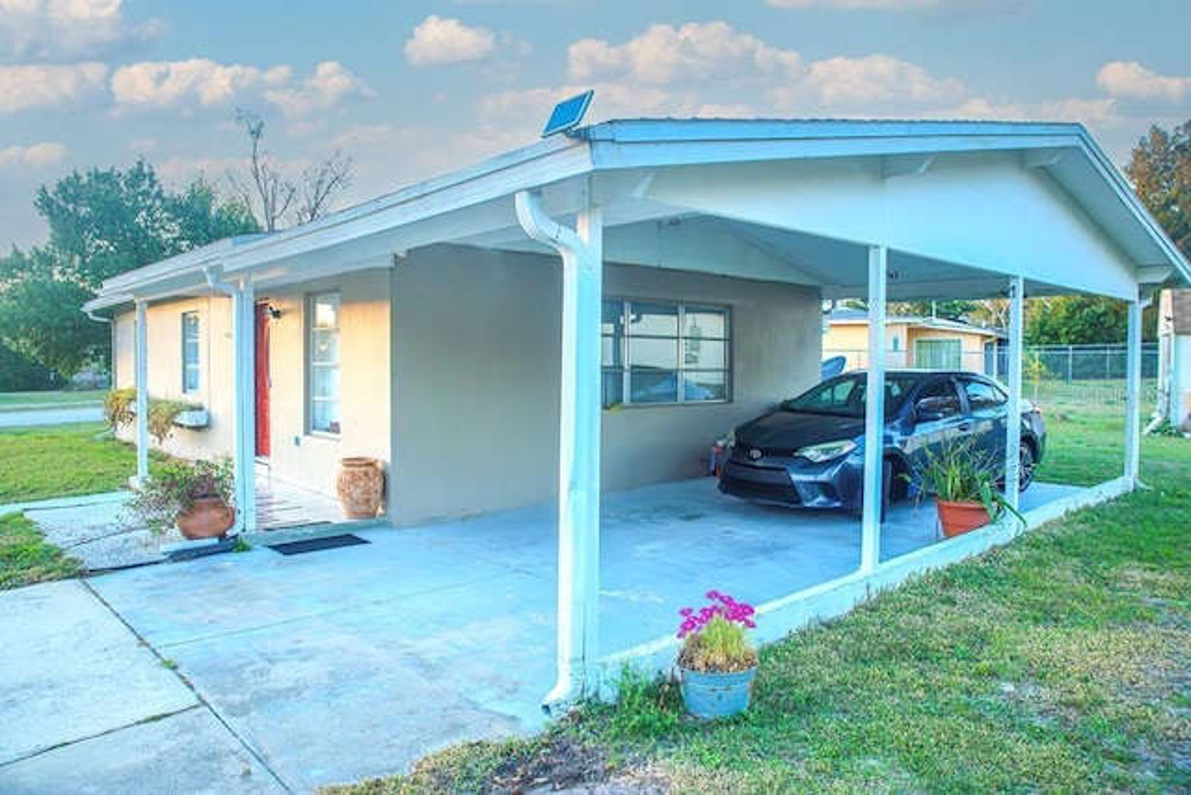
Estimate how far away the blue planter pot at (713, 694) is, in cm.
318.8
